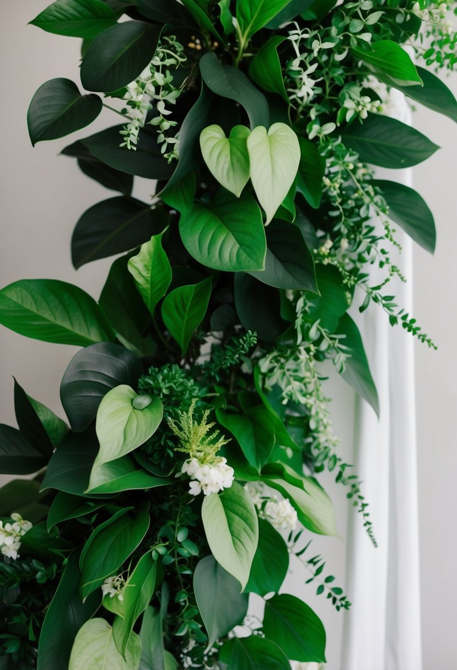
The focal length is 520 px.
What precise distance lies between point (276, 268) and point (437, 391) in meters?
0.60

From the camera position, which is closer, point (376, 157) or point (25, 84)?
point (376, 157)

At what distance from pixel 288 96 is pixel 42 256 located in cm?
78

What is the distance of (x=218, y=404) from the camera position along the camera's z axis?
0.85m

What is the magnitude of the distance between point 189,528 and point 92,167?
716 mm

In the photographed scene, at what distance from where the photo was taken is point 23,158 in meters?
1.33

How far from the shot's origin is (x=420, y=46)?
111 centimetres

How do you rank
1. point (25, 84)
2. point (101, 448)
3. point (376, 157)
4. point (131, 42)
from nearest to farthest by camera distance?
point (101, 448)
point (131, 42)
point (376, 157)
point (25, 84)

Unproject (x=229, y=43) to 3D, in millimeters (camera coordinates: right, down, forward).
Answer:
(1, -480, 861)

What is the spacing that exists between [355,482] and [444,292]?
466 millimetres

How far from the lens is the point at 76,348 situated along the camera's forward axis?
1.30 metres

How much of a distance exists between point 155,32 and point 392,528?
0.96 metres

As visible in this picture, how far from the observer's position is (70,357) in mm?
1296

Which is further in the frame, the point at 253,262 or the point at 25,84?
the point at 25,84

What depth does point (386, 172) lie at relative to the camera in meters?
1.01

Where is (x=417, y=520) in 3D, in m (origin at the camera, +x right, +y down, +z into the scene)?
(0.39, 0.38, 1.08)

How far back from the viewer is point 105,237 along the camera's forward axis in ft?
3.33

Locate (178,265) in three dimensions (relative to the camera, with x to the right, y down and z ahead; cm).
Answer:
(-8, -12, 88)

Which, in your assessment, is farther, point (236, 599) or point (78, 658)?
point (236, 599)

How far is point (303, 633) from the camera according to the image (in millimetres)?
833

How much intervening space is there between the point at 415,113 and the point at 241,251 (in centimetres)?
75

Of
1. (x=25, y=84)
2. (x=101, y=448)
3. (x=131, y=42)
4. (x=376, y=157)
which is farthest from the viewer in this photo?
(x=25, y=84)

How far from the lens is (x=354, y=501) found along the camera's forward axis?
100 cm
